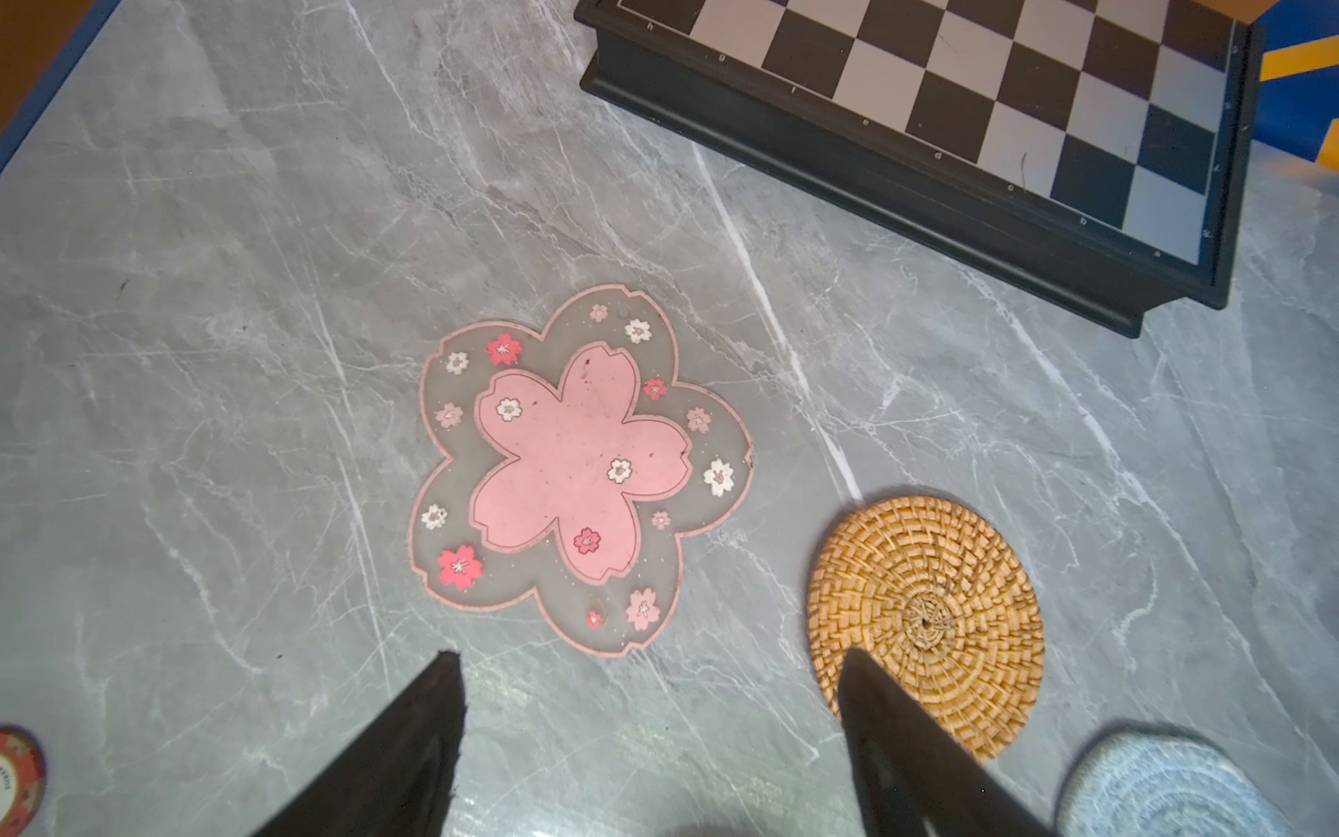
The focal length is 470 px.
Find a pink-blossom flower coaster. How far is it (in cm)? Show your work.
Position in the image: (583, 471)
Opposite edges: (421, 406), (731, 511)
Size in pixels = √((731 - 421)² + (511 - 406)²) = 327 px
Real size ≈ 14.7 cm
Distance = focal length × real size / size in pixels = 470 × 14.7 / 327 = 21.1 cm
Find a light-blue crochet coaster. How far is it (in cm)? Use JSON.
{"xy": [1160, 790], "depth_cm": 20.3}
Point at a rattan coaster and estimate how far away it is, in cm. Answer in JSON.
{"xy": [935, 616], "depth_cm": 20.7}
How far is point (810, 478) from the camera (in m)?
0.219
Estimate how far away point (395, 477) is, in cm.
20.7
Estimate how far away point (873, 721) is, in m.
0.081
